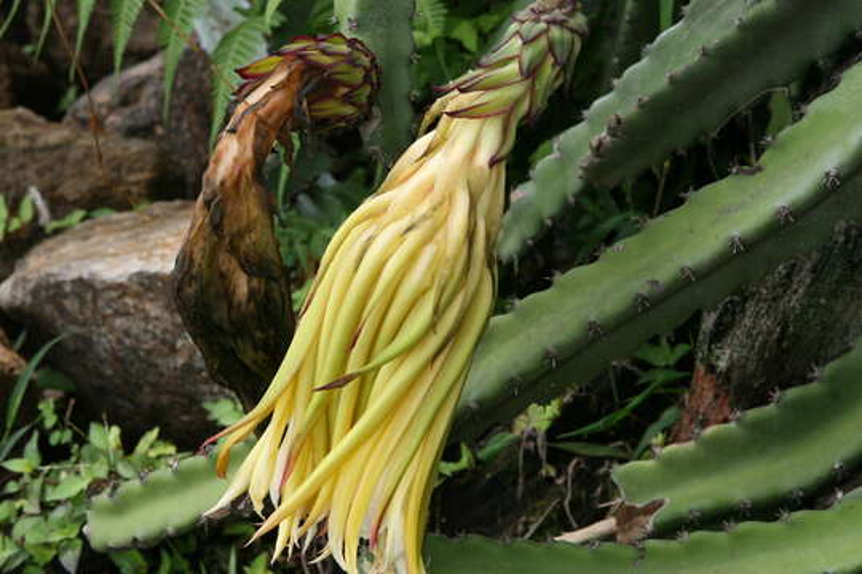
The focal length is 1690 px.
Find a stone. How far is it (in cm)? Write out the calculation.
Location: (147, 115)
Edges: (93, 86), (208, 133)
Size in pixels = √((208 − 93)² + (133 − 86)²) = 124 px
Real size ≈ 10.3 cm
Depth = focal length × real size ÷ size in pixels = 1690 × 10.3 ÷ 124 = 140.4 cm
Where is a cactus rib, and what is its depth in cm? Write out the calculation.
Location: (157, 504)
Edges: (86, 536), (249, 448)
Size in pixels = √((249 − 86)² + (536 − 448)²) = 185 px
Real size ≈ 9.2 cm
Depth = focal length × real size ÷ size in pixels = 1690 × 9.2 ÷ 185 = 84.0 cm
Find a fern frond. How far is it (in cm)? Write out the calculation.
Location: (230, 61)
Edges: (209, 144), (256, 16)
Size in pixels = √((256 − 209)² + (144 − 16)²) = 136 px
Real size ≈ 7.6 cm
Depth = focal length × real size ÷ size in pixels = 1690 × 7.6 ÷ 136 = 94.4 cm
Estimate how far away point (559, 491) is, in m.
0.958
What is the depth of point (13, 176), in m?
1.312
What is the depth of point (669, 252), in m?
0.764
